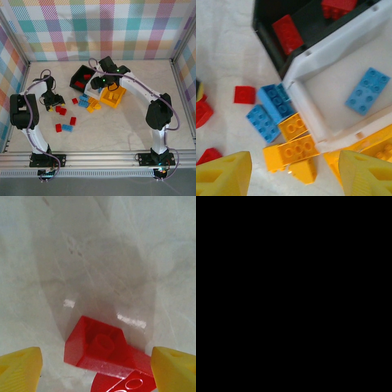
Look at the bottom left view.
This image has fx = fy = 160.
How far are the pincers' tips from the glossy red brick at (97, 347)? Report lengths in m. Digits only.
Answer: 0.007
